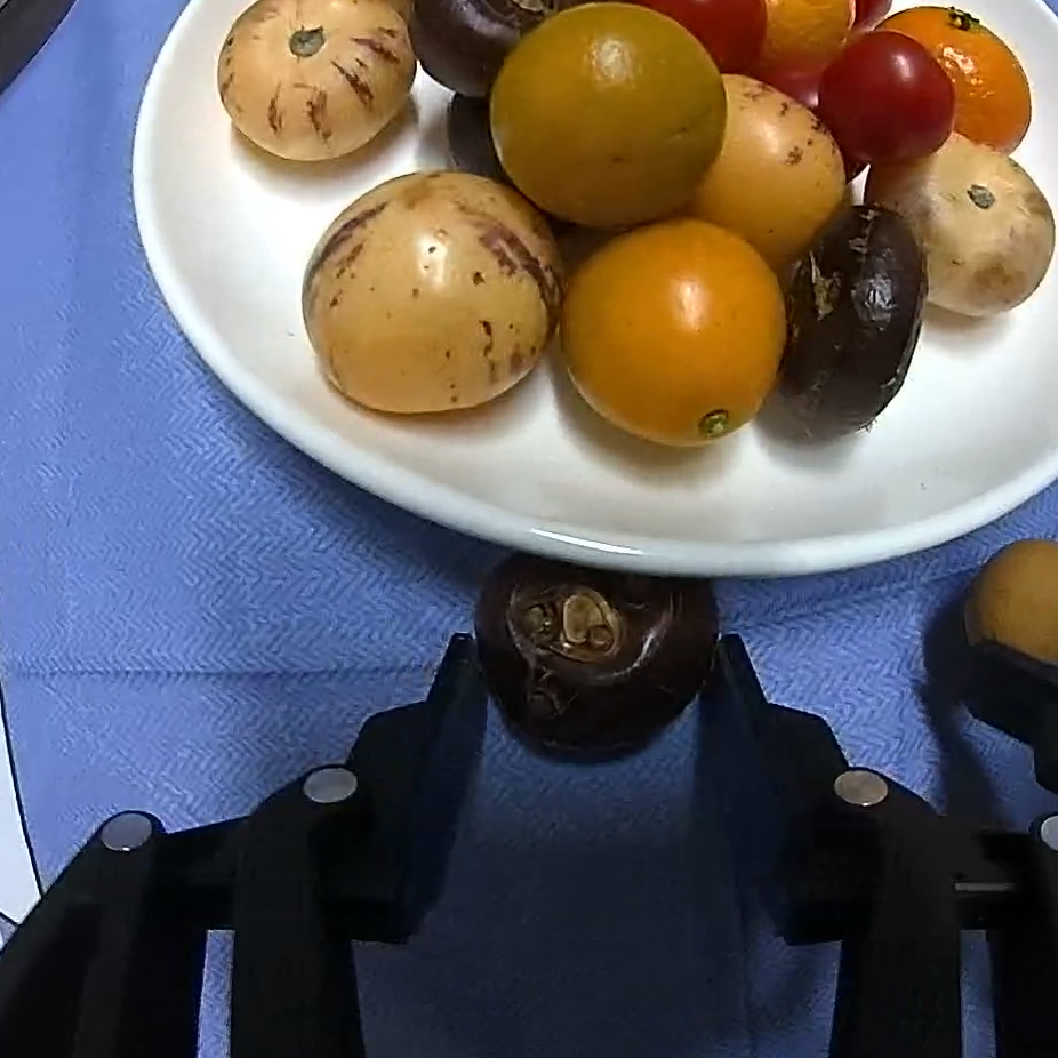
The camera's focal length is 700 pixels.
### In a list sorted by decreasing x-coordinate, would an object exactly at the image centre come before or after the white plate near (1031, 430)?
after

### Which side should I shove the white plate near (1031, 430) from, left or right, so it slides out of the frame across the closer side edge?
left

